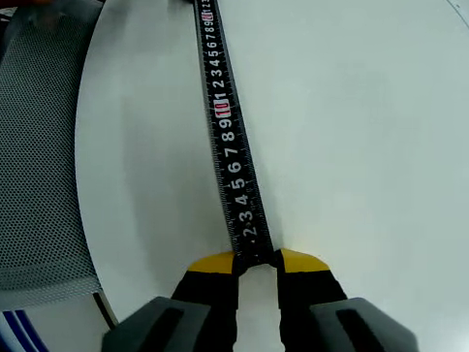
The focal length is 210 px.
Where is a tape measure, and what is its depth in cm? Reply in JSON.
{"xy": [239, 191], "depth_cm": 11.9}
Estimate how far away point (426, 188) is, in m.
0.124
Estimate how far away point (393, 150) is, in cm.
13.1
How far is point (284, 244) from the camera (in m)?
0.126
